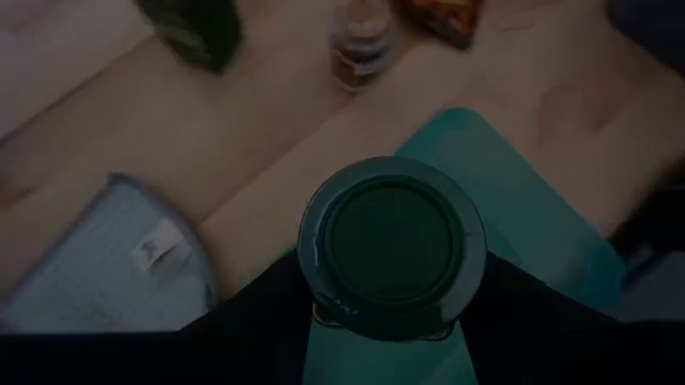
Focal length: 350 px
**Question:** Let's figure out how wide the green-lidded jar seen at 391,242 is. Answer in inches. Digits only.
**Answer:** 1.6

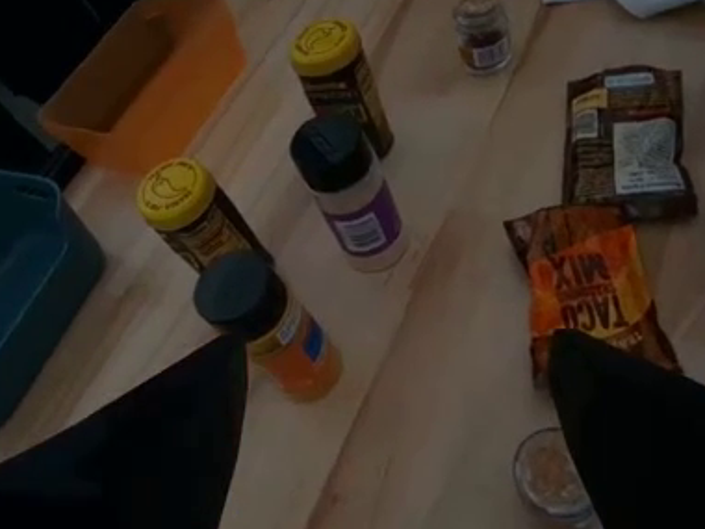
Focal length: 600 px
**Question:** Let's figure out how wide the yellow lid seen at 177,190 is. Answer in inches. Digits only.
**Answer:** 1.9

